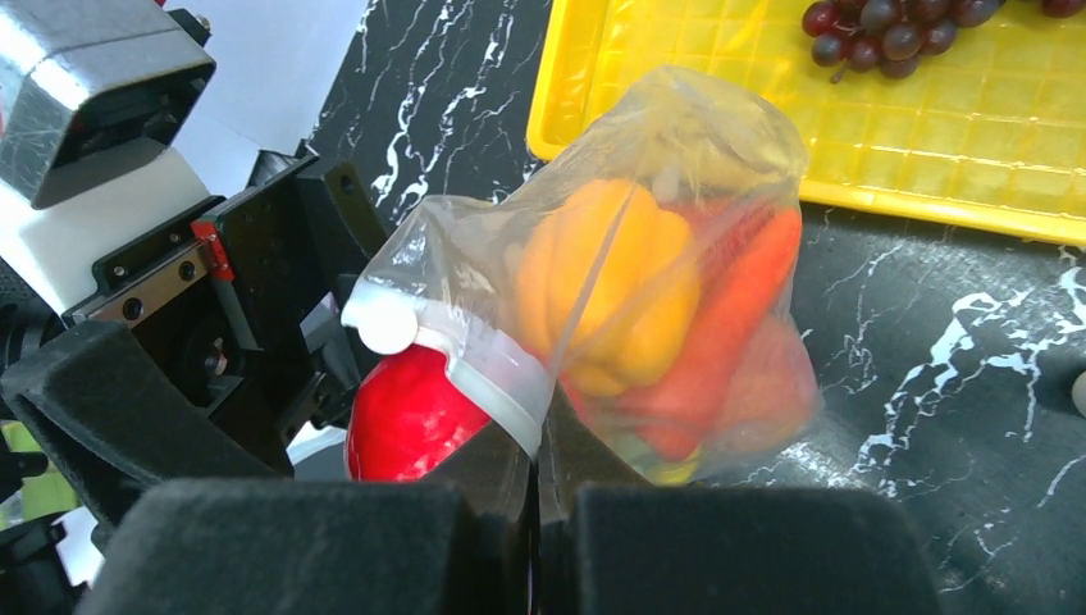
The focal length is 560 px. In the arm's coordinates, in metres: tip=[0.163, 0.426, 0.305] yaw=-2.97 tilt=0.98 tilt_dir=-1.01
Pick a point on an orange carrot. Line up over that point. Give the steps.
Orange carrot: at (676, 404)
Spot straight below the gripper: (730, 339)
Error right in the picture ≈ 0.026 m (measured parallel to the ground, though from here the point appears left of the landing spot)
Error up in the picture ≈ -0.010 m
Picture right, in the arm's axes = (cos(yaw), sin(yaw)) = (cos(-2.97), sin(-2.97)) = (-0.985, -0.171)
Picture up, in the arm's axes = (-sin(yaw), cos(yaw)) = (0.171, -0.985)
Move = error right * picture right + error up * picture up = 0.026 * (-0.985, -0.171) + (-0.010) * (0.171, -0.985) = (-0.027, 0.005) m
Goal = tip + move = (0.163, 0.426) + (-0.027, 0.005) = (0.136, 0.431) m
Distance to move = sqrt((-0.027)^2 + 0.005^2) = 0.027 m
Lined up to begin with (within 0.02 m)? 0.027 >= 0.02, so no
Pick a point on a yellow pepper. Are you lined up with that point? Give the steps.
Yellow pepper: at (632, 327)
Spot straight below the gripper: (730, 339)
Error right in the picture ≈ 0.017 m (measured parallel to the ground, though from here the point appears left of the landing spot)
Error up in the picture ≈ 0.015 m
Picture right, in the arm's axes = (cos(yaw), sin(yaw)) = (cos(-2.97), sin(-2.97)) = (-0.985, -0.171)
Picture up, in the arm's axes = (-sin(yaw), cos(yaw)) = (0.171, -0.985)
Move = error right * picture right + error up * picture up = 0.017 * (-0.985, -0.171) + 0.015 * (0.171, -0.985) = (-0.014, -0.018) m
Goal = tip + move = (0.163, 0.426) + (-0.014, -0.018) = (0.149, 0.408) m
Distance to move = sqrt((-0.014)^2 + (-0.018)^2) = 0.023 m
Lined up (within 0.02 m)? 0.023 >= 0.02, so no
